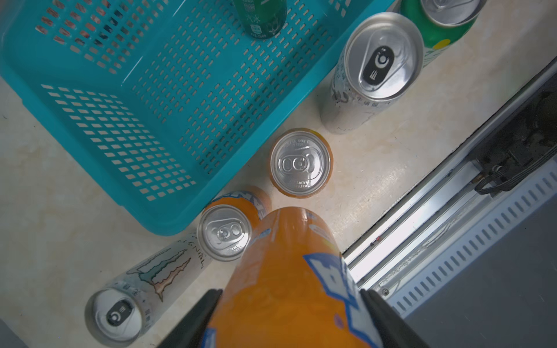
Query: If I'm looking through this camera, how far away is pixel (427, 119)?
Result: Roughly 0.270 m.
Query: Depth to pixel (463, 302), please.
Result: Close to 0.287 m.
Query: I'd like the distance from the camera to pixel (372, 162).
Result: Its depth is about 0.280 m.
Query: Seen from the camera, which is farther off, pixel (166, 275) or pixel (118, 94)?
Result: That would be pixel (118, 94).
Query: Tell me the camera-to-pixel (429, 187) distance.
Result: Estimated at 0.280 m.
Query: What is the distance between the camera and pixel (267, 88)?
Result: It's 0.276 m away.
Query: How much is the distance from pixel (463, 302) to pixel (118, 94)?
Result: About 0.580 m.
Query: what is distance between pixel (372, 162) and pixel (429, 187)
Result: Looks like 0.089 m.
